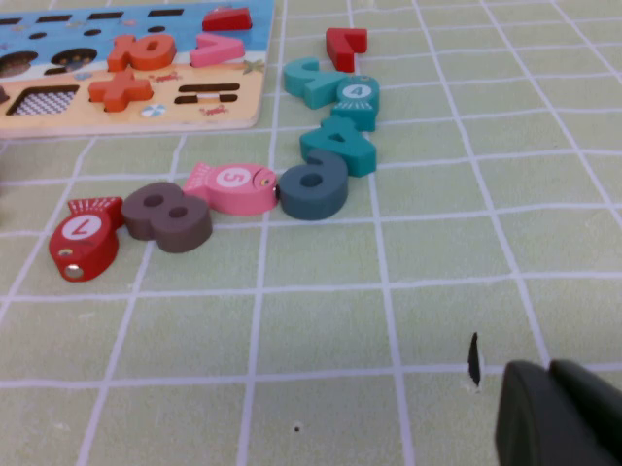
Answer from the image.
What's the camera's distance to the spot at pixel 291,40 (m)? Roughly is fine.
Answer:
Roughly 0.47 meters from the viewpoint.
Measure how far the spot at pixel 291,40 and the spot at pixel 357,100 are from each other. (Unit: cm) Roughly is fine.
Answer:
Straight line: 13 centimeters.
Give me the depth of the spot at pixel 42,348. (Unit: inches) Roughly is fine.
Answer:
10 inches, roughly.
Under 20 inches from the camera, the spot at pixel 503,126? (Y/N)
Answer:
Y.
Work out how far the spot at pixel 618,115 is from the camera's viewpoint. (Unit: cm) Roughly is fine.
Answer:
The camera is 38 centimeters from the spot at pixel 618,115.
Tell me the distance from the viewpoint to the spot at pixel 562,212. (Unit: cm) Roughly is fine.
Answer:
Maybe 31 centimeters.
